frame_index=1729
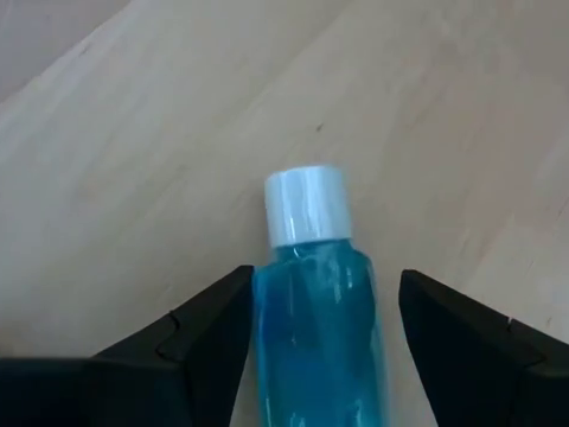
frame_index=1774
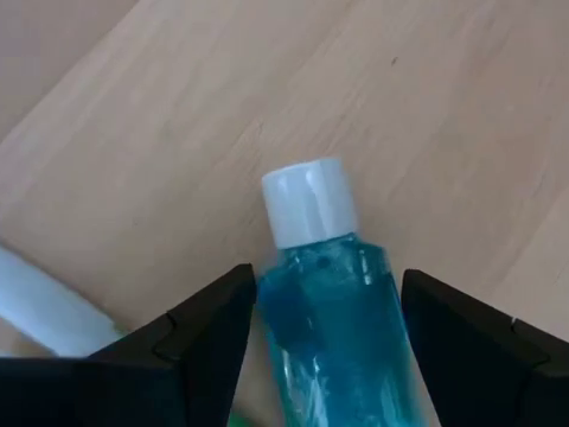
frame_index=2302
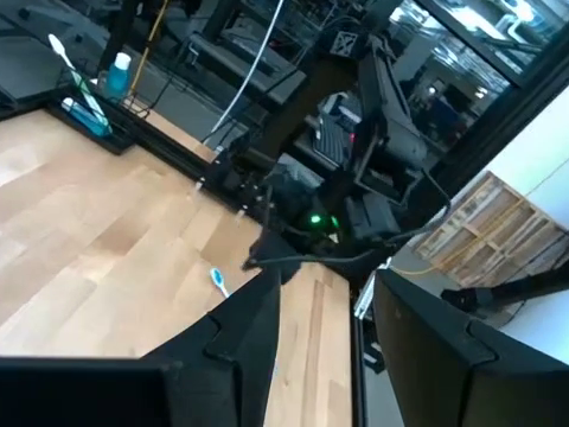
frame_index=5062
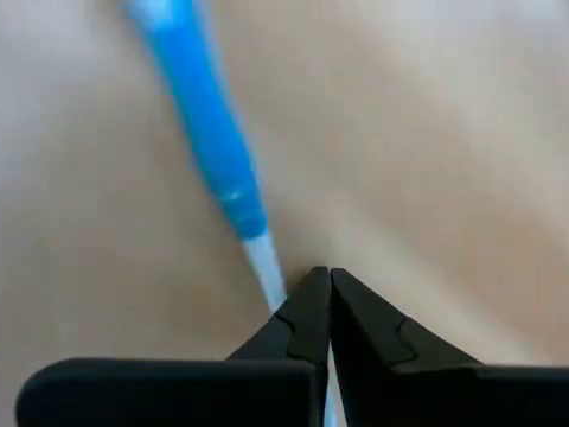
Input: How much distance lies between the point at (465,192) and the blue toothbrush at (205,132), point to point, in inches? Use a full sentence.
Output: The distance of the point at (465,192) from the blue toothbrush at (205,132) is about 3.3in.
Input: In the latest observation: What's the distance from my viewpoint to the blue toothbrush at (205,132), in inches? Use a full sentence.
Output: Relative to the camera, the blue toothbrush at (205,132) sits at a depth of 3.4in.
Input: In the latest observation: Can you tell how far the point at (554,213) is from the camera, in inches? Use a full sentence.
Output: The distance between the lens and the point at (554,213) is 5.7in.
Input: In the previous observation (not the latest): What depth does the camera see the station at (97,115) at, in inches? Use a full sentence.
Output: The distance from the camera to the station at (97,115) is 28.5in.
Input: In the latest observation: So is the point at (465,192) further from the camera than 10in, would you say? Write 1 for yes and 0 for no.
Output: 0
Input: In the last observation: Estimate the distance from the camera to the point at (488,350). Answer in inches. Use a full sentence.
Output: From where the picture was taken, the point at (488,350) is about 5.3in away.
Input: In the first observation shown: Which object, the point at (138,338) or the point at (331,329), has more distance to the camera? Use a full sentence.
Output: Looking at the point at (138,338) and the point at (331,329), the one further back is the point at (331,329).
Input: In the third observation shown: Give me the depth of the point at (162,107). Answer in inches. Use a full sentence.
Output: Judging by eye, the point at (162,107) is 115.8in from the camera.
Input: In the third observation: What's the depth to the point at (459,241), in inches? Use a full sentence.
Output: The camera sees the point at (459,241) at a depth of 143.3in.
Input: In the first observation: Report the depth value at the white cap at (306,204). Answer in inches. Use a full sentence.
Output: The depth of the white cap at (306,204) is 3.9in.
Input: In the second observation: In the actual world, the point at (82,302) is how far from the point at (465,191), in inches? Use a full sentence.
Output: A string stretched from the point at (82,302) to the point at (465,191) would measure 4.2in.
